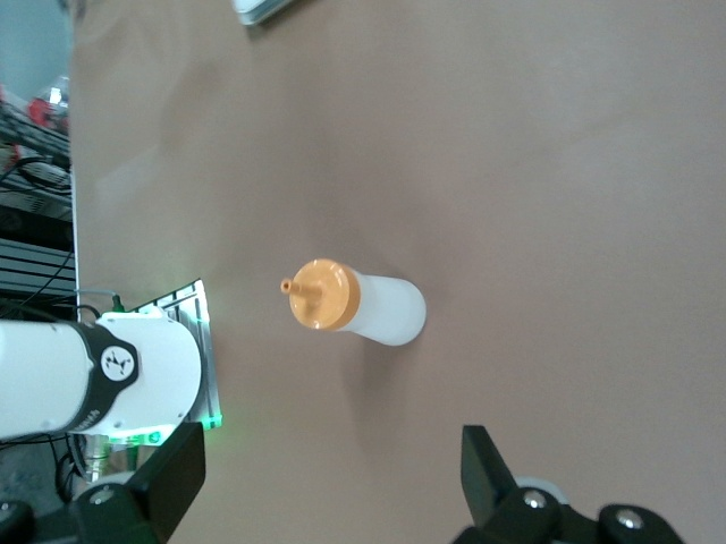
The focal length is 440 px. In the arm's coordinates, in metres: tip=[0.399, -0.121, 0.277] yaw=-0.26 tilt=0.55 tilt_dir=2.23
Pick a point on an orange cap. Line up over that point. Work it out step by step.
Orange cap: pixel (323, 289)
Where the gripper would land: (484, 389)
Error right in the picture ≈ -0.081 m
Error up in the picture ≈ 0.080 m
Picture right, in the arm's axes = (cos(yaw), sin(yaw)) = (cos(-0.26), sin(-0.26)) = (0.966, -0.257)
Picture up, in the arm's axes = (-sin(yaw), cos(yaw)) = (0.257, 0.966)
Move = error right × picture right + error up × picture up = -0.081 × (0.966, -0.257) + 0.080 × (0.257, 0.966) = (-0.058, 0.098) m
Target = tip + move = (0.399, -0.121) + (-0.058, 0.098) = (0.341, -0.023) m
Distance to move = √((-0.058)² + 0.098²) = 0.114 m
Lined up before moving (within 0.02 m)? 0.114 ≥ 0.02, so no
